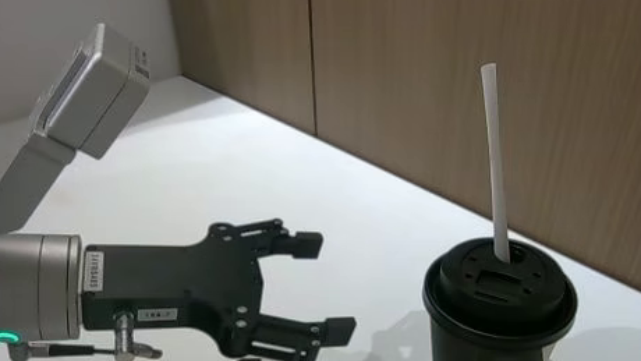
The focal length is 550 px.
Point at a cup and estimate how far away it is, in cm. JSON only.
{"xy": [496, 346], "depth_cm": 31.2}
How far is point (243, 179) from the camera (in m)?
0.647
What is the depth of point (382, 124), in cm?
62.9
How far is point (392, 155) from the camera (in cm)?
63.8
